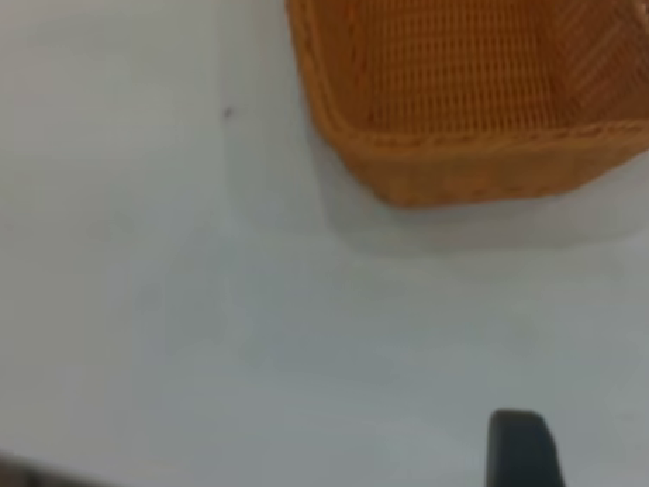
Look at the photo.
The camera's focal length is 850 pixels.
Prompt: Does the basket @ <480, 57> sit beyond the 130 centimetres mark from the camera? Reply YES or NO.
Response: NO

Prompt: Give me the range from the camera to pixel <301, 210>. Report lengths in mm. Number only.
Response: 516

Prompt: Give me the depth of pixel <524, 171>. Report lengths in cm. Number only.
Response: 44.9

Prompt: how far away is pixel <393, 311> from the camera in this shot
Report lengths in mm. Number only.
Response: 478

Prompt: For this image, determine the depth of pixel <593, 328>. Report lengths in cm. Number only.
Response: 46.6

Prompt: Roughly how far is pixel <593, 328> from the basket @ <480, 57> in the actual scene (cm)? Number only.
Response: 20.2

